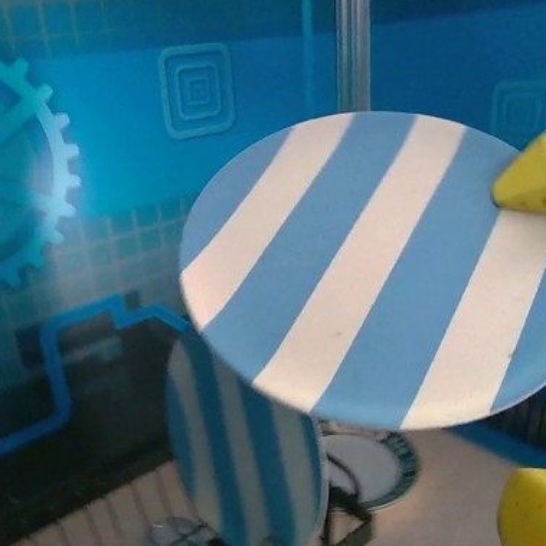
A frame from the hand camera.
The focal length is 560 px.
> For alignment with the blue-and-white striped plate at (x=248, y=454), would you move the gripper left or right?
Measured against the claw, the blue-and-white striped plate at (x=248, y=454) lies right.
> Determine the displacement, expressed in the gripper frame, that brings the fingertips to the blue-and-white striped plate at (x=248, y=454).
The fingertips will meet the blue-and-white striped plate at (x=248, y=454) after a gripper-frame move of 0.025 m to the right, 0.243 m down and 0.269 m forward.
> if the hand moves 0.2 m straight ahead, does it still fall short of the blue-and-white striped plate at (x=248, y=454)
yes
